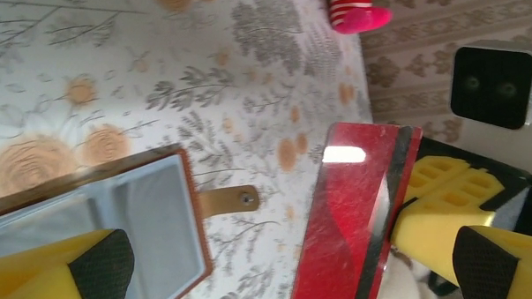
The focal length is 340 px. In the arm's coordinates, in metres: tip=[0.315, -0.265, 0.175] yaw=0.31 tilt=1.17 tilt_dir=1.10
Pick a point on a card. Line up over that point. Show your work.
Card: at (354, 232)
Going straight down, the gripper lands at: (35, 230)
Offset right in the image: about 0.037 m
Offset up in the image: about 0.001 m
Image right, in the arm's axes = (cos(yaw), sin(yaw)) = (cos(0.31), sin(0.31)) = (0.952, 0.305)
Image up, in the arm's axes = (-sin(yaw), cos(yaw)) = (-0.305, 0.952)
Move = offset right * image right + offset up * image up = 0.037 * (0.952, 0.305) + 0.001 * (-0.305, 0.952) = (0.035, 0.012) m
New position = tip + move = (0.315, -0.265) + (0.035, 0.012) = (0.350, -0.253) m
Length of the move = sqrt(0.035^2 + 0.012^2) = 0.037 m
Lined up before moving (within 0.02 m)? 0.037 >= 0.02, so no
